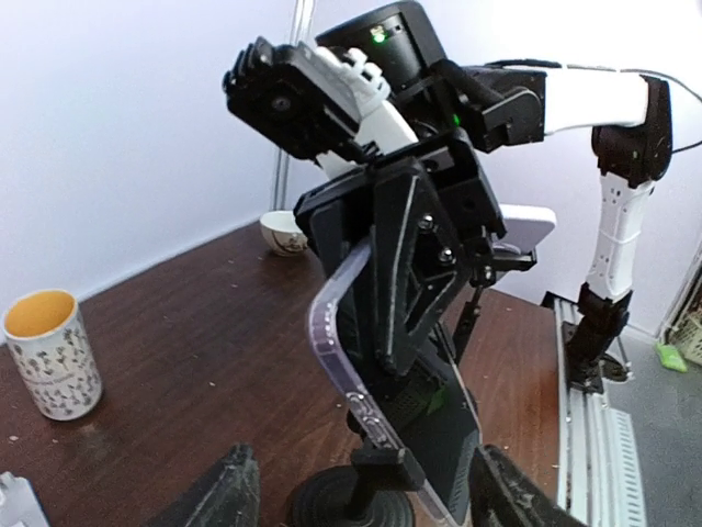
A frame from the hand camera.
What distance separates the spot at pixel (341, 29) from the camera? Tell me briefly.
That's 0.179 meters.
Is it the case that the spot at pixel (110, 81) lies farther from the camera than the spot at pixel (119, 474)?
Yes
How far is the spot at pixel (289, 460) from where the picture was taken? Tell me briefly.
Somewhere near 0.331 meters.
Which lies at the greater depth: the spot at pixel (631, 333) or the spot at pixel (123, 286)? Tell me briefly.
Looks like the spot at pixel (631, 333).
